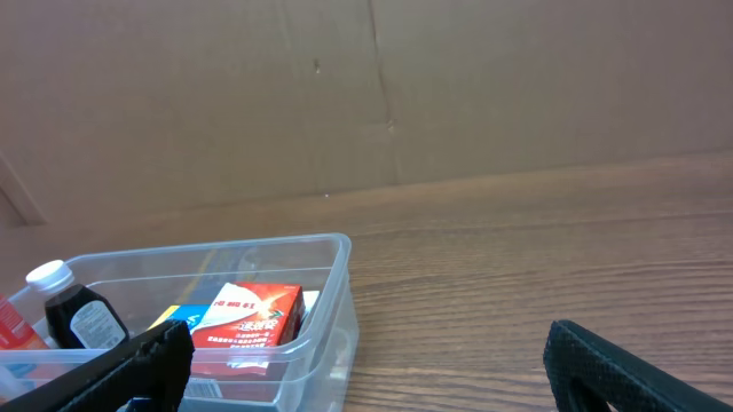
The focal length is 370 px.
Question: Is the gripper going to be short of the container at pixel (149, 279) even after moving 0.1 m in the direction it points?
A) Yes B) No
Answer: A

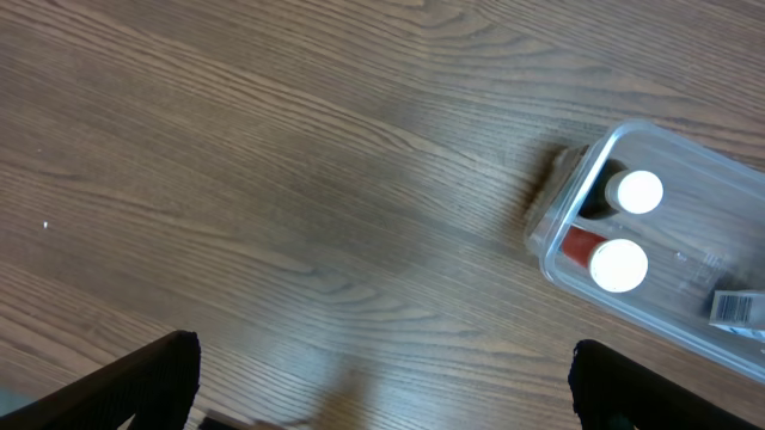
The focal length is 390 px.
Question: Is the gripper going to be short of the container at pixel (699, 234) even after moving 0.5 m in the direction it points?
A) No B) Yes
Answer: A

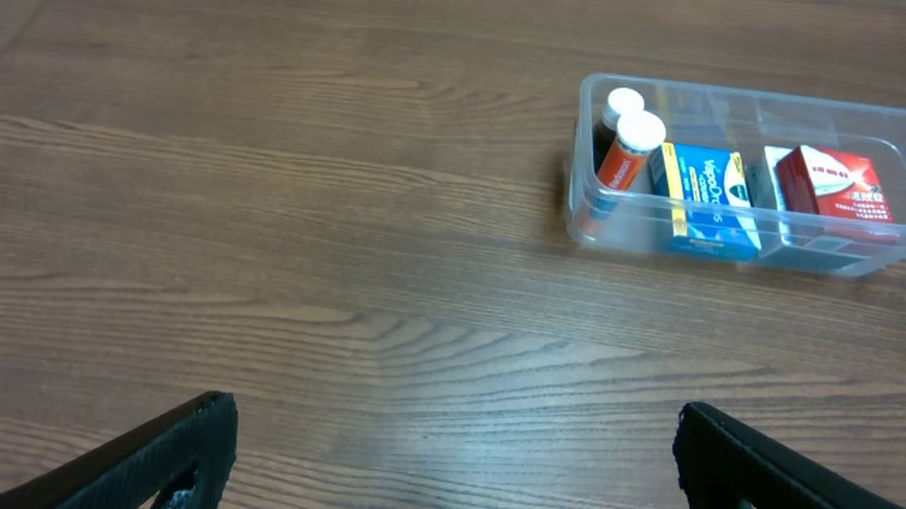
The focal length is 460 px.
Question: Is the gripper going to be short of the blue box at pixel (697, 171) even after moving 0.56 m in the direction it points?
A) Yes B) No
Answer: B

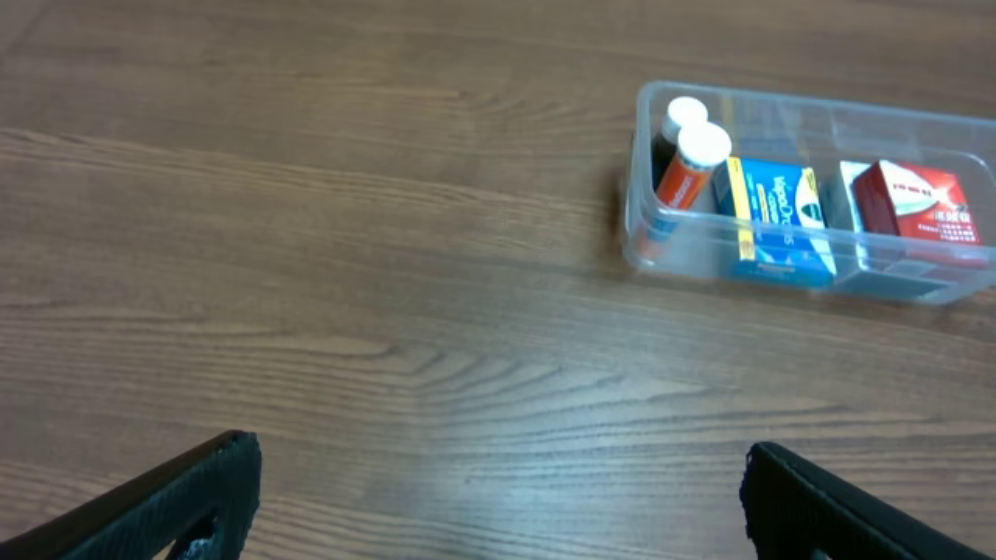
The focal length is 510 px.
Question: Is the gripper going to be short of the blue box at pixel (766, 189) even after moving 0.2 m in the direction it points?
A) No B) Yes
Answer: B

